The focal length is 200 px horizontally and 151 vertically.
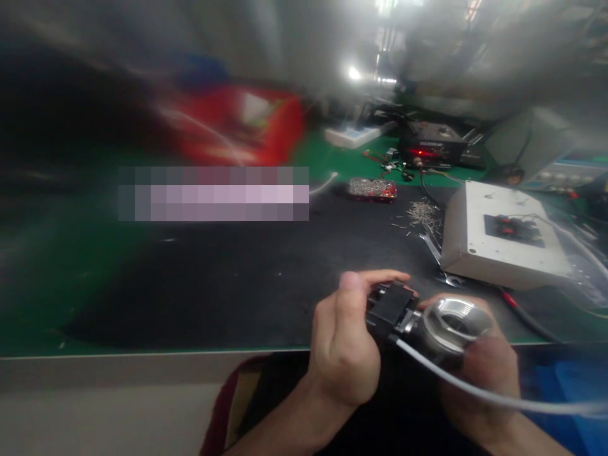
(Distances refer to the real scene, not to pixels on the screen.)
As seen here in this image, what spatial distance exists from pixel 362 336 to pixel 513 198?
1.124 feet

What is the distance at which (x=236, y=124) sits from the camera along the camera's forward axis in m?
0.46

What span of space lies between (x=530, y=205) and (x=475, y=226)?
0.431 ft

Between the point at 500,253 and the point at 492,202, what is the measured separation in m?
0.12

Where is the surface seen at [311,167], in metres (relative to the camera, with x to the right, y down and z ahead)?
(0.018, -0.175, 0.447)

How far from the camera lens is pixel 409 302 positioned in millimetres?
149

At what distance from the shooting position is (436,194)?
0.36 meters

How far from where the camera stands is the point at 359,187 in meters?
0.36

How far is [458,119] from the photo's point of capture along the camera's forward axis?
22.93 inches

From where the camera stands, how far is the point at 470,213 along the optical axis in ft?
0.73

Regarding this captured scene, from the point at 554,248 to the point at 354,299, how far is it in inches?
10.53

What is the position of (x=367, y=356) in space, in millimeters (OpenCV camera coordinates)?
(40, 111, 122)

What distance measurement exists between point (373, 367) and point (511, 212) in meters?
0.30

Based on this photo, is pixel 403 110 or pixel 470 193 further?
pixel 403 110

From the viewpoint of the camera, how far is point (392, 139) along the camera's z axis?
49.9 centimetres

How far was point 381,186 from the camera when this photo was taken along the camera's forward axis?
1.199 ft

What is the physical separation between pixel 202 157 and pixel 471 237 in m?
0.48

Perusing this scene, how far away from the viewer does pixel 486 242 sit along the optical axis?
18.8 centimetres

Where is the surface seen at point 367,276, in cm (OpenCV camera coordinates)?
(5.7, 5.9, 17.4)
